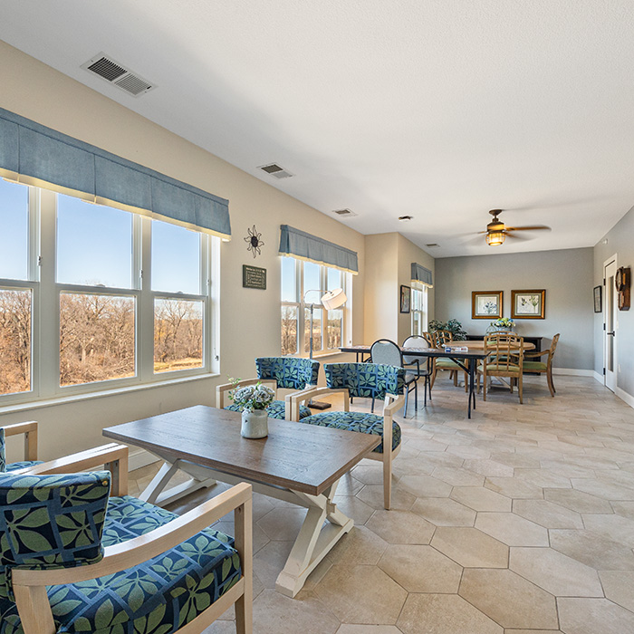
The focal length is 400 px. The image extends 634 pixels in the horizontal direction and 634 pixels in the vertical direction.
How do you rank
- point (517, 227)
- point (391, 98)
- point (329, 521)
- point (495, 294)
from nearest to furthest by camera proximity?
point (329, 521), point (391, 98), point (517, 227), point (495, 294)

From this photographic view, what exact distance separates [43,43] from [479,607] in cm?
353

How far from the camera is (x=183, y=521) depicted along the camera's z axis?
1.17 m

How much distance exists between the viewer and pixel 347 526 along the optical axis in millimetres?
2156

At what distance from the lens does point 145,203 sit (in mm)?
2982

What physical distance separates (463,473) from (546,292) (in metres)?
7.12

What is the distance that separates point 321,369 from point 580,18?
14.7 feet

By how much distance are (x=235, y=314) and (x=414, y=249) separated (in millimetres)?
4950

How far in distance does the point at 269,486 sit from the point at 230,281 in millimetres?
2387

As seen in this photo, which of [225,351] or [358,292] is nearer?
[225,351]

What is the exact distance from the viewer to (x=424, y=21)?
2.01m

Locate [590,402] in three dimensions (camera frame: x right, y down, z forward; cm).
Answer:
(381, 120, 556)

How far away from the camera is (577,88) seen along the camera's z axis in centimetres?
258

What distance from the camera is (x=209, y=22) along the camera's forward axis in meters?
2.03

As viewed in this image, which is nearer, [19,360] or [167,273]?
[19,360]

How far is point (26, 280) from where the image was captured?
2.46 metres

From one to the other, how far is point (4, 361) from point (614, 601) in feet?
10.9

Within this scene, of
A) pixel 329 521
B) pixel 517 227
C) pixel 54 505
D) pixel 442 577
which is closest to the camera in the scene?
pixel 54 505

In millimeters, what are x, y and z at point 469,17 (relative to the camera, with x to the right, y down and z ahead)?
(762, -1495, 1990)

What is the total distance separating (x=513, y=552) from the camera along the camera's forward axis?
200cm

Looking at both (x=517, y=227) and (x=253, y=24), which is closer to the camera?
(x=253, y=24)

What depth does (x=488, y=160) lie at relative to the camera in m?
3.73

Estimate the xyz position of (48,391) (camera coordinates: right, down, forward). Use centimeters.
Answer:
(-173, 48, 256)
